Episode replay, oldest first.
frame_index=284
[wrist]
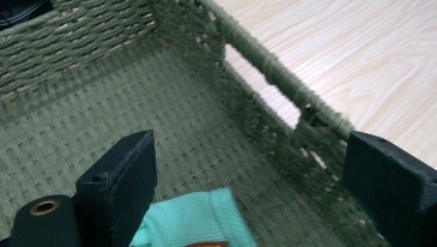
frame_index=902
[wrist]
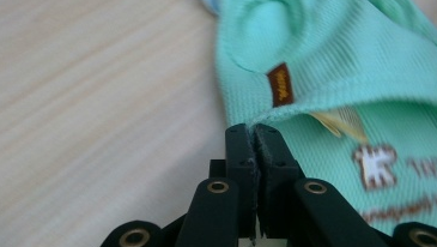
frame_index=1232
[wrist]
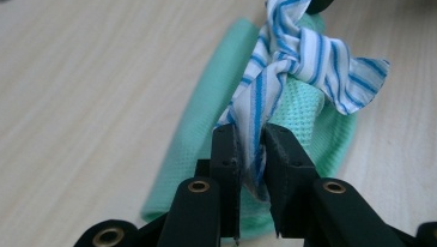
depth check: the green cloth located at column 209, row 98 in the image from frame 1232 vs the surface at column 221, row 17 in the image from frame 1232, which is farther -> The surface at column 221, row 17 in the image from frame 1232.
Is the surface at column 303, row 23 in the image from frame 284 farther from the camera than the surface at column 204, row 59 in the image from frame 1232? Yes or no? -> Yes.
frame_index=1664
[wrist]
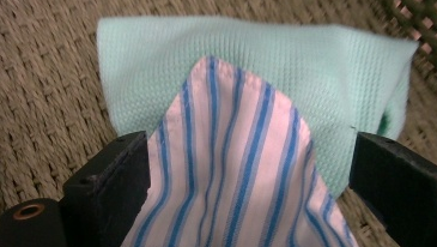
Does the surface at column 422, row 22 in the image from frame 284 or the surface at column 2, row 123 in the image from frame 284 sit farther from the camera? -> The surface at column 422, row 22 in the image from frame 284.
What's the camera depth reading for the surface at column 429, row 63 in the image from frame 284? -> 29.8 centimetres.
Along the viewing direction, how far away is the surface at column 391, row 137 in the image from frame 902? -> 12.2 centimetres.
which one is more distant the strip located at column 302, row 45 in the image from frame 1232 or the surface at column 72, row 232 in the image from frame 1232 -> The surface at column 72, row 232 in the image from frame 1232.
